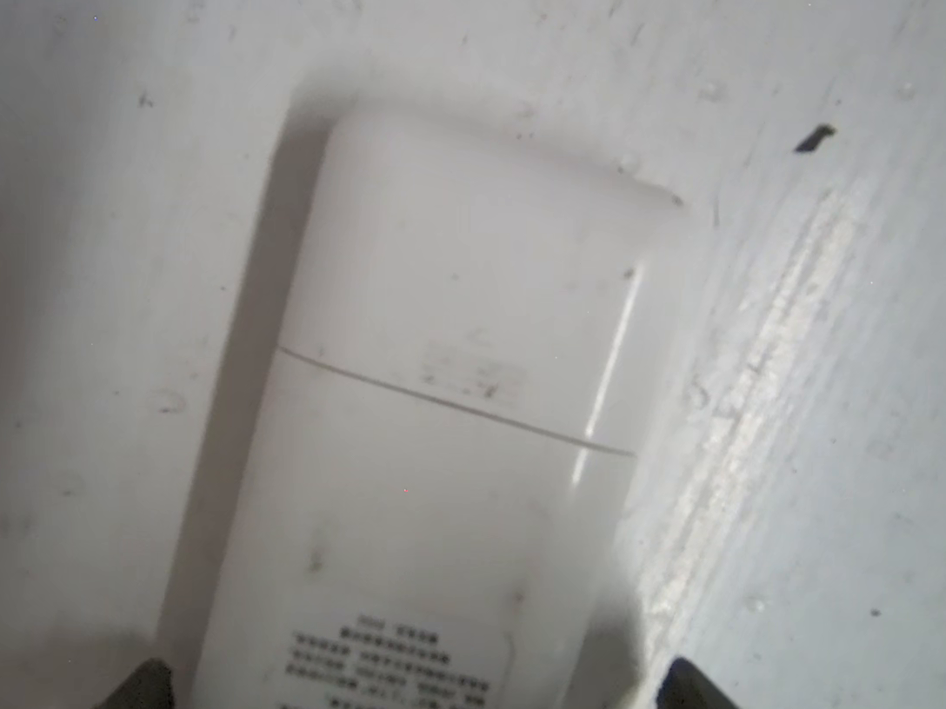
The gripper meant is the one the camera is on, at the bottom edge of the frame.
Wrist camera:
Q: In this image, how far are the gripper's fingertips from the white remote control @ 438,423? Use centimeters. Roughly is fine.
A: 4
